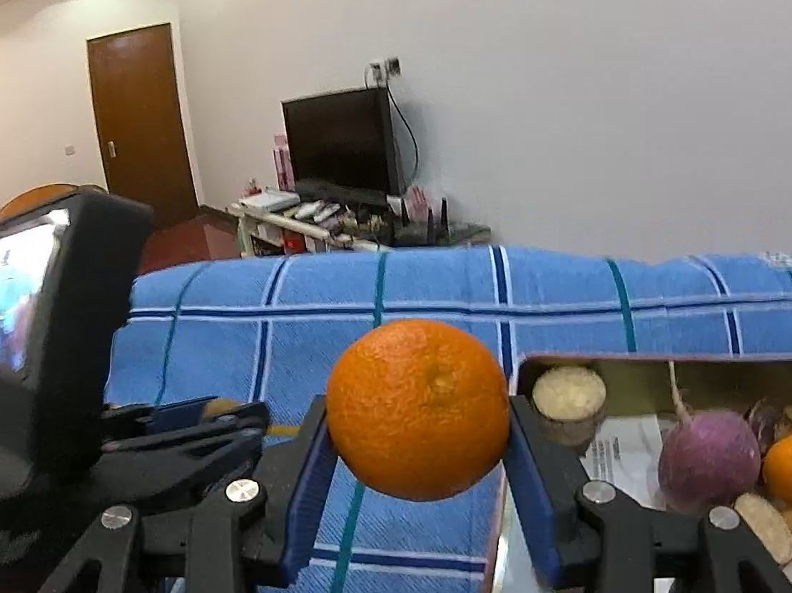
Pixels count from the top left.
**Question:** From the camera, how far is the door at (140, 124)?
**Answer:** 3.424 meters

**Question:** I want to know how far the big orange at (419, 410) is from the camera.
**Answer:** 0.094 meters

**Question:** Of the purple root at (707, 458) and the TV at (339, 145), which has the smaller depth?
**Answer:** The purple root

